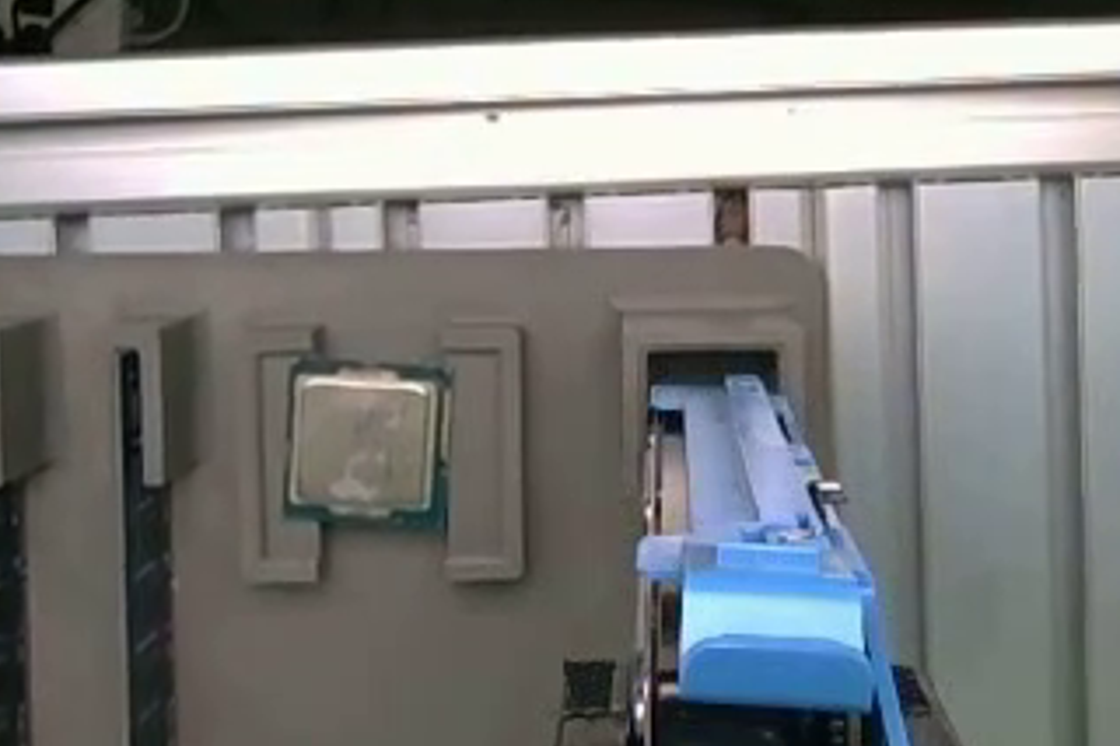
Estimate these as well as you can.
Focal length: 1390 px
<question>Does the processor chip at [369, 425] measure less than 50 millimetres from side to side?</question>
<answer>Yes.</answer>
